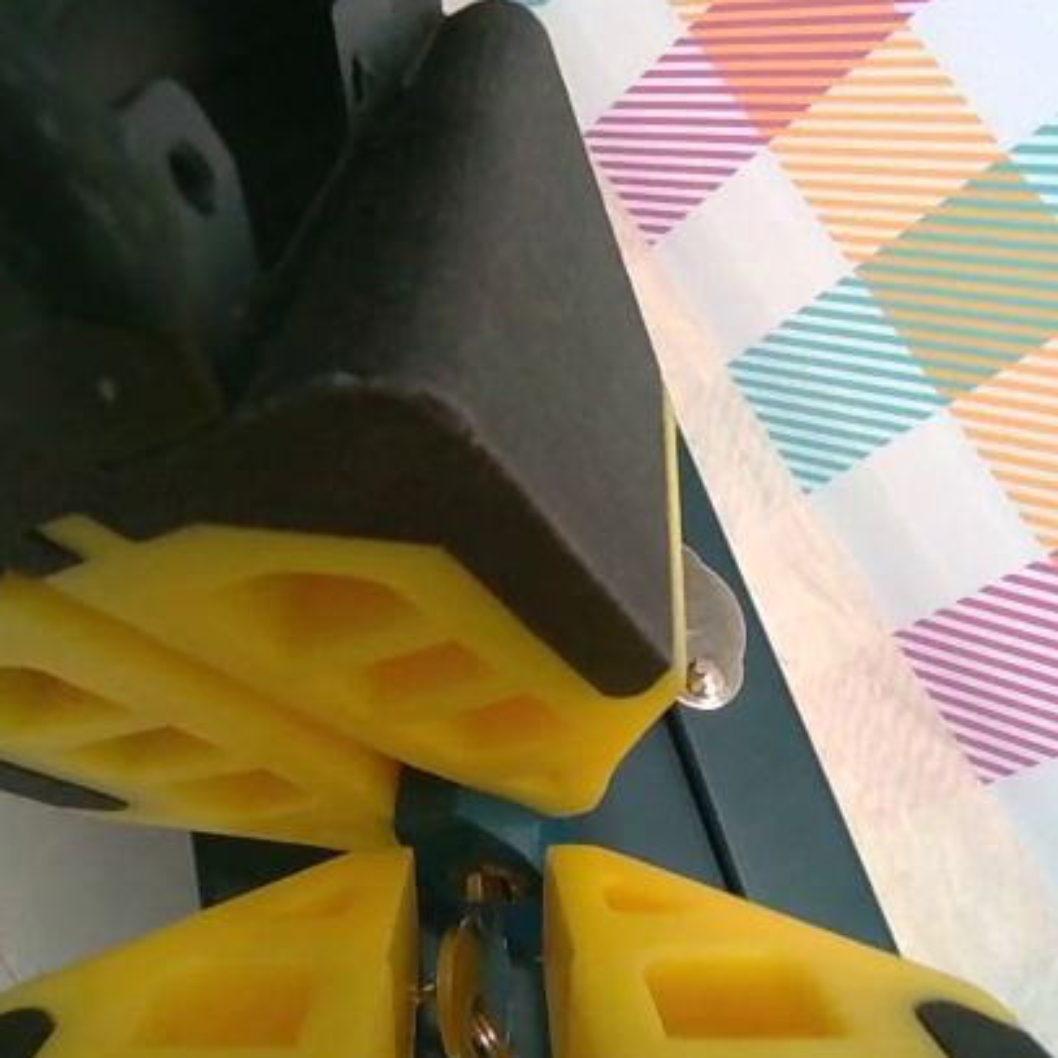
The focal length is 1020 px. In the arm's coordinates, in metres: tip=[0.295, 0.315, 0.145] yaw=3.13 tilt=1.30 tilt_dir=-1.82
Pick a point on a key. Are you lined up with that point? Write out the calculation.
Key: at (474, 994)
Going straight down, the gripper lands at: (482, 900)
Gap right in the image ≈ 0.000 m
Gap up in the image ≈ -0.008 m
Image right, in the arm's axes = (cos(yaw), sin(yaw)) = (cos(3.13), sin(3.13)) = (-1.000, 0.012)
Image up, in the arm's axes = (-sin(yaw), cos(yaw)) = (-0.012, -1.000)
Move = gap right · image right + gap up · image up = 0.000 · (-1.000, 0.012) + (-0.008) · (-0.012, -1.000) = (0.000, 0.008) m
Goal = tip + move = (0.295, 0.315) + (0.000, 0.008) = (0.295, 0.323) m
Length of the move = √(0.000² + 0.008²) = 0.008 m
Lined up (within 0.02 m)? 0.008 < 0.02, so yes
